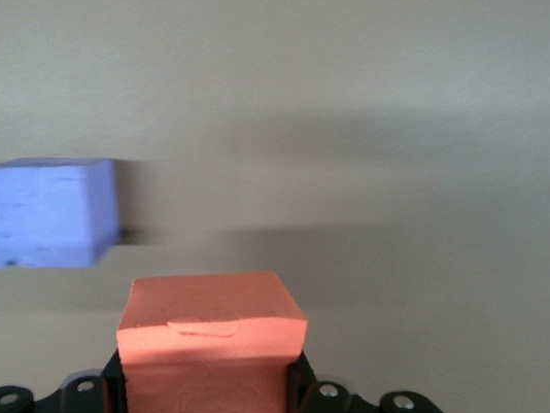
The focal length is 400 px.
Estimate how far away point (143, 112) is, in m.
0.262
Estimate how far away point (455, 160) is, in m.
0.276
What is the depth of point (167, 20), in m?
0.249
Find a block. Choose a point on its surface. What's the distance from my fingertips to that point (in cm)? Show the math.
Where the fingertips would meet: at (213, 366), depth ≈ 16.4 cm
Block: at (208, 342), depth ≈ 12.6 cm
Forward = object depth - fingertip depth = 12.6 - 16.4 = -3.8 cm
Right of the fingertips ≈ 0.1 cm
Down from the fingertips ≈ -2.2 cm
Straight-line distance = √(forward² + right² + down²) = √((-3.8)² + 0.1² + (-2.2)²) = 4.4 cm
